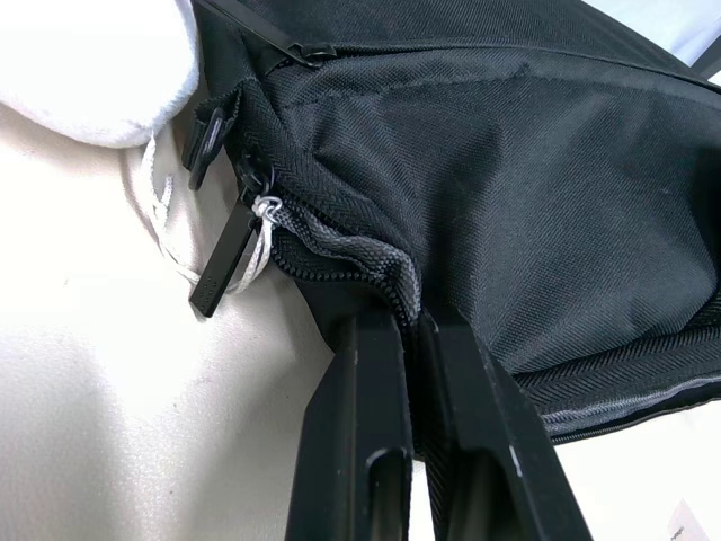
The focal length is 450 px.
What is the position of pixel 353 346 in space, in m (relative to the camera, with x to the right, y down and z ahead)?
(-0.002, 0.013, 0.072)

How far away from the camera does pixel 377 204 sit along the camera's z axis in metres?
0.100

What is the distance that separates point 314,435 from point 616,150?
0.137 metres

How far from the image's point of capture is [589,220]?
126 mm

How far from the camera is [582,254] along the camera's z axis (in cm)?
12.0

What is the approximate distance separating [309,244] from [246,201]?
0.056 ft

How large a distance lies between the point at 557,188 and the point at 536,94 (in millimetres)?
30

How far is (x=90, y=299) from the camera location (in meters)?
0.095

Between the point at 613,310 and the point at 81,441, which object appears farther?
the point at 613,310

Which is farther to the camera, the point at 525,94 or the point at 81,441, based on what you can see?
the point at 525,94

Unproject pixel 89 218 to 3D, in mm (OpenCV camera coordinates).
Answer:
(-63, -12, 101)

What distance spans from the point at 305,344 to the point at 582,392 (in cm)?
6.6

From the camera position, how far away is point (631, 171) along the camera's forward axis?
0.477 ft

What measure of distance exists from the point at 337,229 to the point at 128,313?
51 millimetres

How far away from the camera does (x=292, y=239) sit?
3.53 inches

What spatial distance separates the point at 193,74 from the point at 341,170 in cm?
4.1

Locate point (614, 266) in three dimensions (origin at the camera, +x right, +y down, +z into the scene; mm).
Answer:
(70, -1, 122)

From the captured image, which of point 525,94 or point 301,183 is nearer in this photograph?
point 301,183

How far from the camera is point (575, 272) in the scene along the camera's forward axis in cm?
11.5

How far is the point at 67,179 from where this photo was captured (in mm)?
102

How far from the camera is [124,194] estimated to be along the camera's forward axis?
10.6cm
